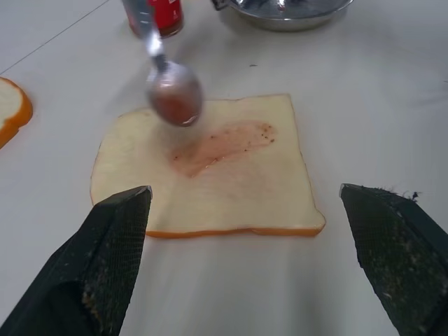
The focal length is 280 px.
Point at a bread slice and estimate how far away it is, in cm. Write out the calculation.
Location: (211, 169)
Endpoints: (93, 167), (304, 165)
Size in the image = sqrt((304 - 93)^2 + (167 - 165)^2) = 211 px
True size ≈ 13.3 cm
Distance from the camera = focal length * true size / size in the image = 280 * 13.3 / 211 = 17.6 cm
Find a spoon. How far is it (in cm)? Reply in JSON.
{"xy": [169, 90], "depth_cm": 14.8}
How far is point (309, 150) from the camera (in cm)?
18.5
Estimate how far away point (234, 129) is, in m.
0.19
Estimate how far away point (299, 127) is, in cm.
19.8
